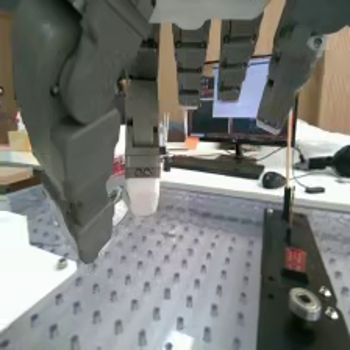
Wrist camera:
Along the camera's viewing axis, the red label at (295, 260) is 0.23 m out.
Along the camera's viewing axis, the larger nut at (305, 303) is 0.18 m out.
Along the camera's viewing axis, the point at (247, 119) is 1.05 m out.
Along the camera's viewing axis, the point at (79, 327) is 0.19 m out.
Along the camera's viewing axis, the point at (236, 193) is 0.74 m out.
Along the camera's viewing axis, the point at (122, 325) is 0.19 m out.
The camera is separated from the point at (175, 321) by 0.19 m.
